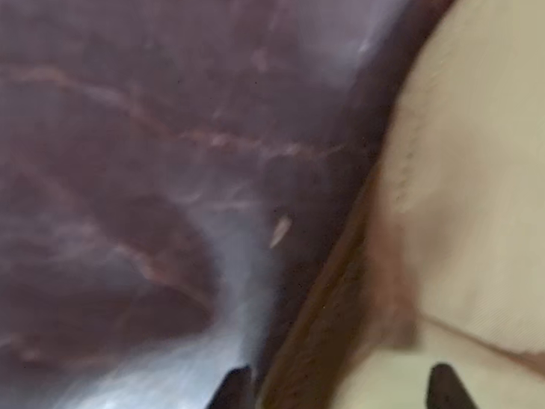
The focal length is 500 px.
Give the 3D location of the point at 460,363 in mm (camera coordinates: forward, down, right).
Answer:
(135, 38, 50)

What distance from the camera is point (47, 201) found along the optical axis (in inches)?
3.67

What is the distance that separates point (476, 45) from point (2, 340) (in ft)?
0.366

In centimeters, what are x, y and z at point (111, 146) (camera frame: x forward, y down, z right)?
(9.4, -1.0, -2.8)

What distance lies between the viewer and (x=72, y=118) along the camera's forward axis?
0.295 ft

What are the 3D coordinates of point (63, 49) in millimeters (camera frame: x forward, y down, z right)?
(86, -25, -34)

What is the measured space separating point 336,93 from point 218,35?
29 millimetres

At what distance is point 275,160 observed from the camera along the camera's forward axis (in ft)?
0.353

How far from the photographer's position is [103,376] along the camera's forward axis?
0.353 feet

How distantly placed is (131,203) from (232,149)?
0.021 meters

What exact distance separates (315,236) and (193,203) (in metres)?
0.030

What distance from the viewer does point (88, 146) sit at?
93 millimetres

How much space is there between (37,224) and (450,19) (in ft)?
0.310

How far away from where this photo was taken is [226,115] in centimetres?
10.0

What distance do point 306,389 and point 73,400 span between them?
1.83 inches

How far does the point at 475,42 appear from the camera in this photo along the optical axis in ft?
0.373

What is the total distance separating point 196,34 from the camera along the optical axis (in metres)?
0.093

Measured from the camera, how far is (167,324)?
110 mm
